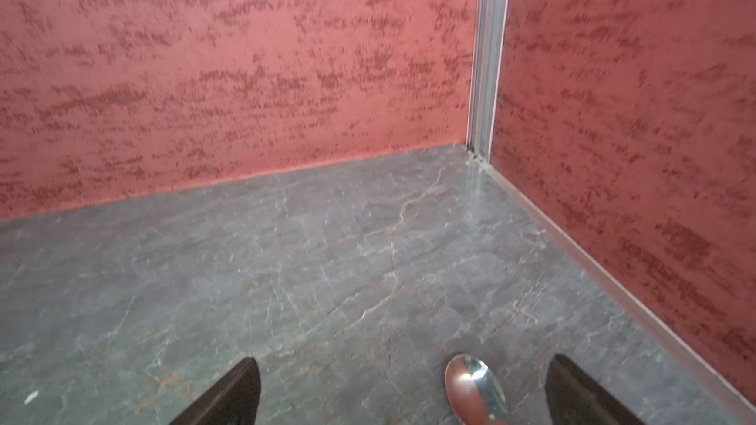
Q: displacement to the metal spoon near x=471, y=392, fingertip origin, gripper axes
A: 4.7 cm right, then 9.2 cm down, then 5.3 cm forward
